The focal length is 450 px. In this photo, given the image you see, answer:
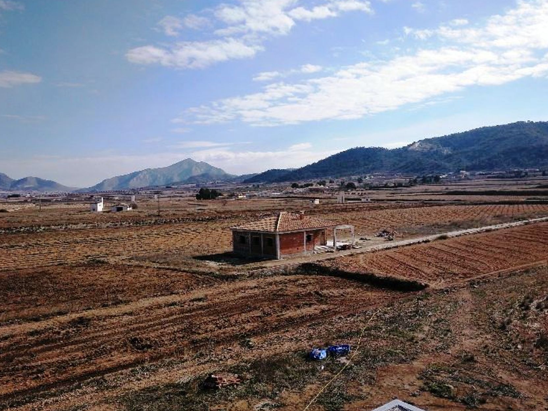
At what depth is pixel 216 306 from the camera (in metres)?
21.3

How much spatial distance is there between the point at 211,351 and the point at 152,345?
247 centimetres

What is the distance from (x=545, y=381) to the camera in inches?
466

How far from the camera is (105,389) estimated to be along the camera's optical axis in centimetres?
1278

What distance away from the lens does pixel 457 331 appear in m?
16.1

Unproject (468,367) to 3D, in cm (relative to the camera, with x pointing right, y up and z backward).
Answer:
(567, -471, -1289)

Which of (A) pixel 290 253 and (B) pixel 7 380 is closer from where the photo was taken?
(B) pixel 7 380

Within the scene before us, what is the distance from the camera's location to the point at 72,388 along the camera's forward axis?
13036mm

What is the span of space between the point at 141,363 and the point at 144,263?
19.7 metres

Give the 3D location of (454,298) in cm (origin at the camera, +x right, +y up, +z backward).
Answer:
(857, -440, -2098)

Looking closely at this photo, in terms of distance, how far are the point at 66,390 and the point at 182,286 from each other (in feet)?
42.6

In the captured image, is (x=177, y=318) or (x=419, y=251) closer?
(x=177, y=318)

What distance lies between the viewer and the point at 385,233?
45.3 m

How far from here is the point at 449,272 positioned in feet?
90.5

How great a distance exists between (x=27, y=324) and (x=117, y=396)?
10121 millimetres

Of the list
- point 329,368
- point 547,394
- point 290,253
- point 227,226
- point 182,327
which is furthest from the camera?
point 227,226

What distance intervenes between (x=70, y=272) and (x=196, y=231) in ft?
82.4

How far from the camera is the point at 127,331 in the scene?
18.0 metres

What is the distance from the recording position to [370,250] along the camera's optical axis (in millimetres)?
35823

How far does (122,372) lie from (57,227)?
56382mm

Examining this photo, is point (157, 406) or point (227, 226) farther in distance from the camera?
point (227, 226)

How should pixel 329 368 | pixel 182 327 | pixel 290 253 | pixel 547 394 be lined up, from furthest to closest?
1. pixel 290 253
2. pixel 182 327
3. pixel 329 368
4. pixel 547 394

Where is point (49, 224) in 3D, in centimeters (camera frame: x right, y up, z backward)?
(-3393, -290, -6817)
